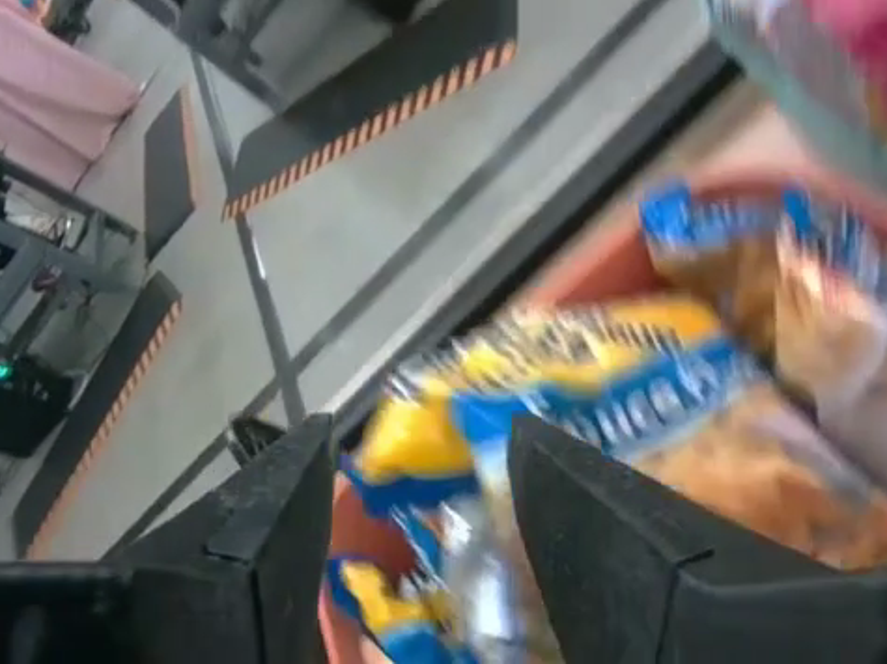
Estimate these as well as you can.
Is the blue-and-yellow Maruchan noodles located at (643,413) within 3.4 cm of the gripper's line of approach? no
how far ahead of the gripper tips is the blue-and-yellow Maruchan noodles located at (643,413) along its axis 0.023 m along the approach axis.
